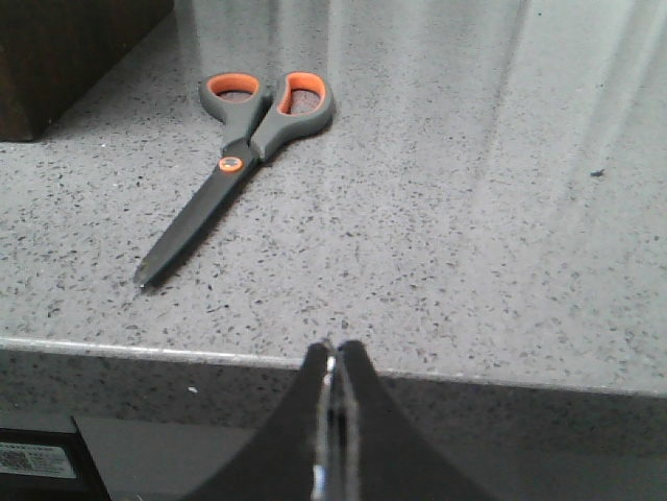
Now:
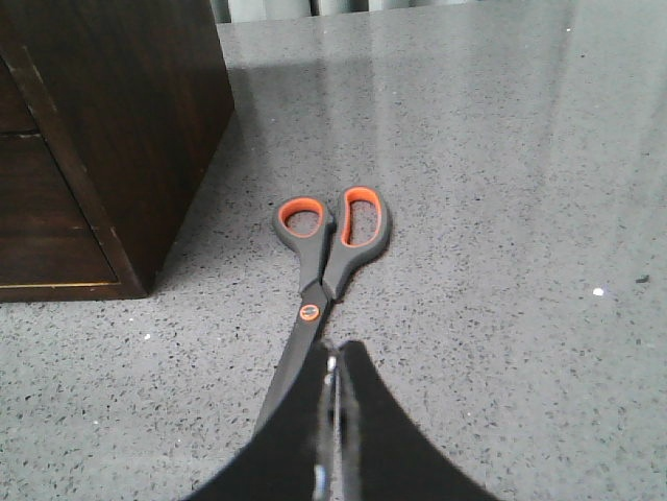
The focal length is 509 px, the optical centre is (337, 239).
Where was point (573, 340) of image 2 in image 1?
[524, 215]
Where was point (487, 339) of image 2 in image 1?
[431, 208]
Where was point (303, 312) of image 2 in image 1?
[223, 163]
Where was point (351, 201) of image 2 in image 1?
[293, 88]
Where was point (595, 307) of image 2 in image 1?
[548, 191]
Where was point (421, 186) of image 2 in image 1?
[371, 86]
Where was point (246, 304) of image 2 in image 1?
[155, 158]
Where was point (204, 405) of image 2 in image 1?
[83, 240]
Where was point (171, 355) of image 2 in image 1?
[51, 194]
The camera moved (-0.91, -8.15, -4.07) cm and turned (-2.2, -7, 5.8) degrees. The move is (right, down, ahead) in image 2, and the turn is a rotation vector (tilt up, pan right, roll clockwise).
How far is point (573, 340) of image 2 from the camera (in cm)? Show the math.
Match in image 1: (524, 215)
Lens distortion: small
Without the rotation = (524, 215) rotated by (2.2, 7, -5.8) degrees = (594, 170)
Disparity in y = 170 - 340 = -170 px
Pixels from centre = 170 - 239 = -69 px
Depth = (focal length × move down - pixels from centre × move ahead) / disparity = (509 × (-8.15) - (-69) × (-4.07)) / (-170) = (-4148.35 - 280.83) / (-170) = -4429.18 / (-170) = 26.1 cm
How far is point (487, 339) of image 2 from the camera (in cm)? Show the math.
Match in image 1: (431, 208)
Lens distortion: small
Without the rotation = (431, 208) rotated by (2.2, 7, -5.8) degrees = (493, 174)
Disparity in y = 174 - 339 = -165 px
Pixels from centre = 174 - 239 = -65 px
Depth = (focal length × move down - pixels from centre × move ahead) / disparity = (509 × (-8.15) - (-65) × (-4.07)) / (-165) = (-4148.35 - 264.55) / (-165) = -4412.9 / (-165) = 26.7 cm
